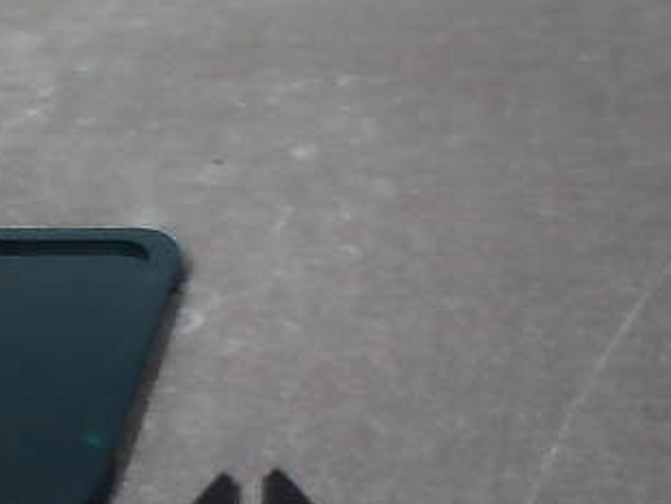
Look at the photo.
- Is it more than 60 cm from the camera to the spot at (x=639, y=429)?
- nope
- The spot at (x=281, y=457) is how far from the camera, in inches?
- 11.5 in
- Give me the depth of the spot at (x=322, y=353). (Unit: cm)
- 33.5 cm
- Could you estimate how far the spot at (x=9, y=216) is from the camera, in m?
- 0.417 m
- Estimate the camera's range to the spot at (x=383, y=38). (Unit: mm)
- 583 mm
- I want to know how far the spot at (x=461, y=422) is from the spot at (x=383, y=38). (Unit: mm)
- 331 mm
